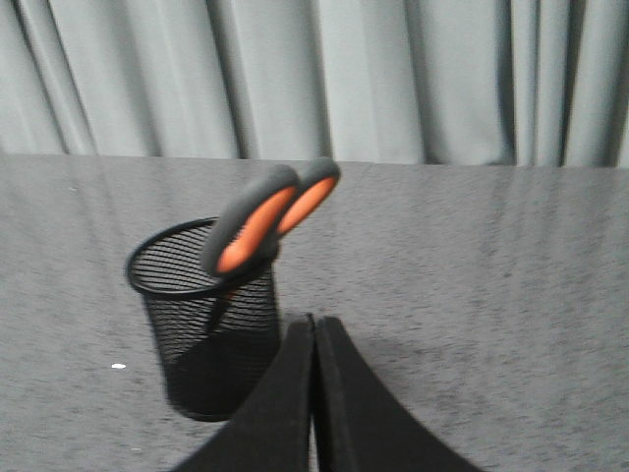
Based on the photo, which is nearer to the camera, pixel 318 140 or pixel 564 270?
pixel 564 270

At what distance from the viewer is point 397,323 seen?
35.8cm

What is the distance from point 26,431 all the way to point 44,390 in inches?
1.36

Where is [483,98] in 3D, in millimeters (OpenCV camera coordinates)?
(215, -165, 630)

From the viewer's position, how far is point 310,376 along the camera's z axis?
8.6cm

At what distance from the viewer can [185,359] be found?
27.8 centimetres

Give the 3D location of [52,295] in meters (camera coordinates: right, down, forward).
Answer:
(-0.240, 0.063, 0.439)

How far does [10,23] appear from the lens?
0.76 metres

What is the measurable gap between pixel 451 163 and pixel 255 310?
1.625 feet

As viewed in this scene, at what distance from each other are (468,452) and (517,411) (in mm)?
42

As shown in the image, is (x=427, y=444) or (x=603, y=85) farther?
(x=603, y=85)

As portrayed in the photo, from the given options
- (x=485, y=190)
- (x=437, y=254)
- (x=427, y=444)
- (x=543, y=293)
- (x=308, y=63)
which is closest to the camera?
(x=427, y=444)

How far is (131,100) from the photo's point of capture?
0.76m

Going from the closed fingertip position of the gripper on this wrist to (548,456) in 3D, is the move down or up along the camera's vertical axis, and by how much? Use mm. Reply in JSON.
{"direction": "down", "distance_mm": 88}

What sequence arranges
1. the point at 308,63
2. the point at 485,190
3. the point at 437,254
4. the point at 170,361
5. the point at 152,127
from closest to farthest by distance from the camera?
1. the point at 170,361
2. the point at 437,254
3. the point at 485,190
4. the point at 308,63
5. the point at 152,127

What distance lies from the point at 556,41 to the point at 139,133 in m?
0.61

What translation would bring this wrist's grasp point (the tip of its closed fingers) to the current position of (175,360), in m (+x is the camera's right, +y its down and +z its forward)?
(-0.084, 0.046, 0.164)

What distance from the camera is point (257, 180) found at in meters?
0.20

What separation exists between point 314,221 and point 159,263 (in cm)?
23.7

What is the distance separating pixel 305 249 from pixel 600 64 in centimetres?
40.6

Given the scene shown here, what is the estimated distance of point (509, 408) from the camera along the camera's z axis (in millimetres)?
281

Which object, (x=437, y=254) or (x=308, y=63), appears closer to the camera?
(x=437, y=254)

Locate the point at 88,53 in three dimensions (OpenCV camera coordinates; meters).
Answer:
(-0.348, -0.261, 0.736)

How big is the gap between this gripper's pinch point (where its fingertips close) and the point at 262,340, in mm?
178

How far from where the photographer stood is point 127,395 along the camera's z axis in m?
0.32

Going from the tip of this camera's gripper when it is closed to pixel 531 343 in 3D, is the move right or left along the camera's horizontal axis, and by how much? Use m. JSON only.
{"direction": "right", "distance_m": 0.143}

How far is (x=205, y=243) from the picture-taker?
8.53 inches
